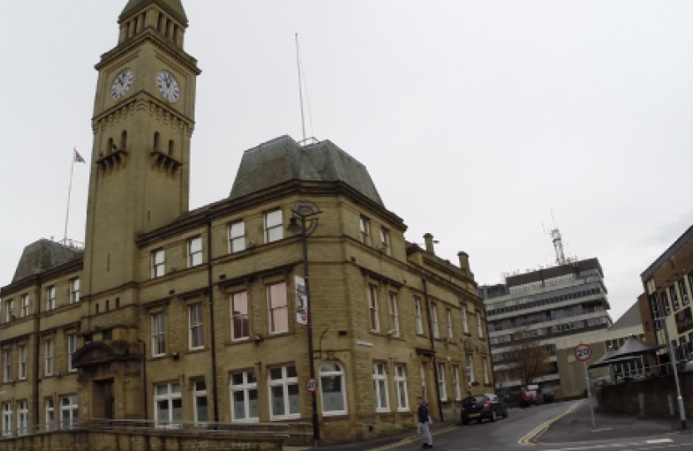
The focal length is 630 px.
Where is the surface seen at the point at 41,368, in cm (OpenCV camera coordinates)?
(-2037, 956, 4225)

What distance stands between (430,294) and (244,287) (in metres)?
13.3

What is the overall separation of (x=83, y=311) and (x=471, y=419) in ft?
77.2

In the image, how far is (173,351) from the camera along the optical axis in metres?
33.6

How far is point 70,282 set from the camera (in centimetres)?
4284

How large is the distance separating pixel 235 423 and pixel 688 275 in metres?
26.1

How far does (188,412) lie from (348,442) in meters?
9.35

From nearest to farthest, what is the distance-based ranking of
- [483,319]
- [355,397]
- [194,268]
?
[355,397], [194,268], [483,319]

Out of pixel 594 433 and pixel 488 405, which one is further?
pixel 488 405

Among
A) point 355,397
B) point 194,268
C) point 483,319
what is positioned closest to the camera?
point 355,397

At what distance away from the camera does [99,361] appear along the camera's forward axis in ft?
113

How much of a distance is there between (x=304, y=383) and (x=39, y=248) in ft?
96.1

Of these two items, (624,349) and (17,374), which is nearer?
(624,349)

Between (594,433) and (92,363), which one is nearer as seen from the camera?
(594,433)

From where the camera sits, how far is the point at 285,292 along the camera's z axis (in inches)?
1201

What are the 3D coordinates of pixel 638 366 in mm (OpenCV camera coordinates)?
(24938, 12023, 54094)

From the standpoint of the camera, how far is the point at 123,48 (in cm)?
4231

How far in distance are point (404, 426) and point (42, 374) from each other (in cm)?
2514

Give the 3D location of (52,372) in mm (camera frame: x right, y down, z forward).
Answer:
(-19355, 9636, 41625)

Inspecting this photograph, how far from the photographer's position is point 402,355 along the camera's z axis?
33.7 metres

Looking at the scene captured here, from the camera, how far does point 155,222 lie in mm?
38562

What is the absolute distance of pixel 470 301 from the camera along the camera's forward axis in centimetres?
4847

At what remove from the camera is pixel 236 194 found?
34.9 meters
